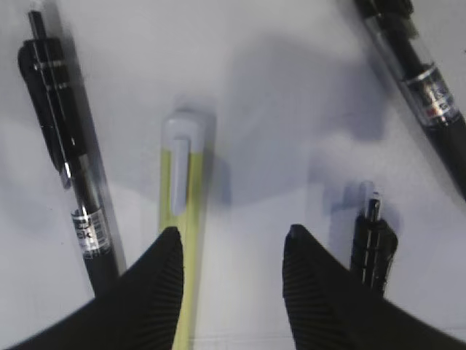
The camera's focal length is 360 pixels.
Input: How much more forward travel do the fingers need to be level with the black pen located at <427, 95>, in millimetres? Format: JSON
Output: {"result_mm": 11}
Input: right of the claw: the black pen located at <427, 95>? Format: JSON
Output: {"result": true}
